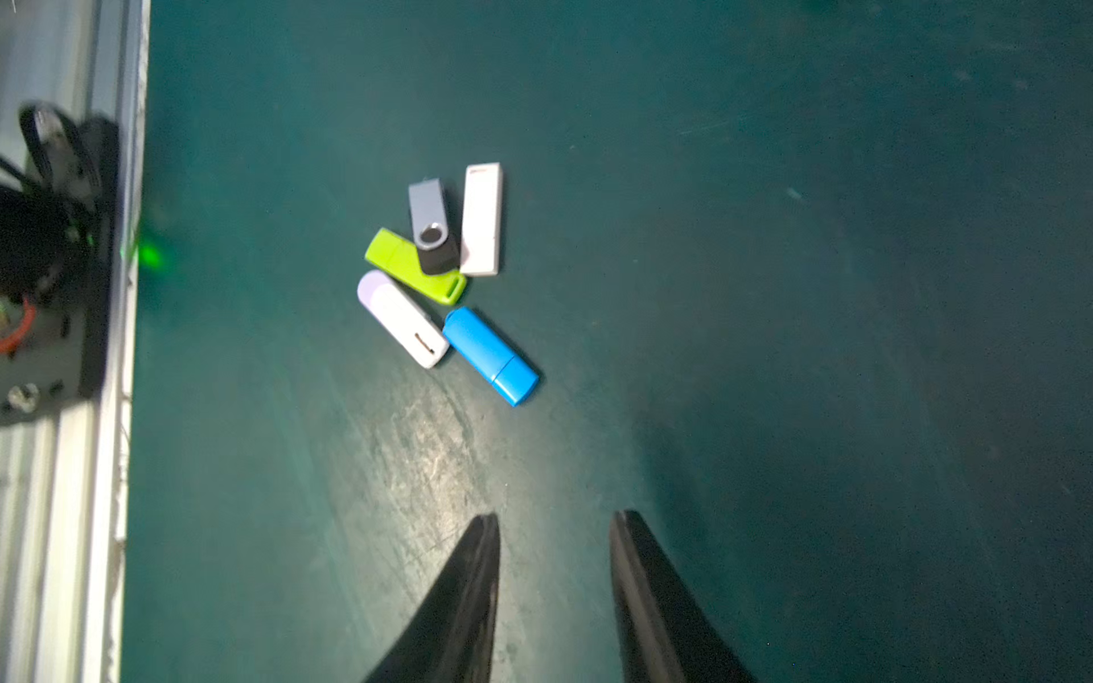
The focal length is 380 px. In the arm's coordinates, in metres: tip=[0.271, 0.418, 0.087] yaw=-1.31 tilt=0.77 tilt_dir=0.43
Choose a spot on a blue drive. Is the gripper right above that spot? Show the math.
Blue drive: pixel (468, 333)
Going straight down, the gripper lands at: (574, 506)
Gap right in the image ≈ -0.047 m
Gap up in the image ≈ 0.071 m
Image right, in the arm's axes = (cos(yaw), sin(yaw)) = (cos(-1.31), sin(-1.31)) = (0.258, -0.966)
Image up, in the arm's axes = (-sin(yaw), cos(yaw)) = (0.966, 0.258)
Move = gap right · image right + gap up · image up = -0.047 · (0.258, -0.966) + 0.071 · (0.966, 0.258) = (0.056, 0.064) m
New position = tip + move = (0.271, 0.418) + (0.056, 0.064) = (0.327, 0.482) m
Distance to move = √(0.056² + 0.064²) = 0.085 m
Lined up (within 0.02 m)? 0.085 ≥ 0.02, so no
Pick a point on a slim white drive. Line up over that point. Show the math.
Slim white drive: pixel (385, 300)
Going straight down, the gripper lands at: (574, 506)
Gap right in the image ≈ -0.092 m
Gap up in the image ≈ 0.088 m
Image right, in the arm's axes = (cos(yaw), sin(yaw)) = (cos(-1.31), sin(-1.31)) = (0.258, -0.966)
Image up, in the arm's axes = (-sin(yaw), cos(yaw)) = (0.966, 0.258)
Move = gap right · image right + gap up · image up = -0.092 · (0.258, -0.966) + 0.088 · (0.966, 0.258) = (0.061, 0.112) m
New position = tip + move = (0.271, 0.418) + (0.061, 0.112) = (0.332, 0.530) m
Distance to move = √(0.061² + 0.112²) = 0.128 m
Lined up already (within 0.02 m)? 0.128 ≥ 0.02, so no
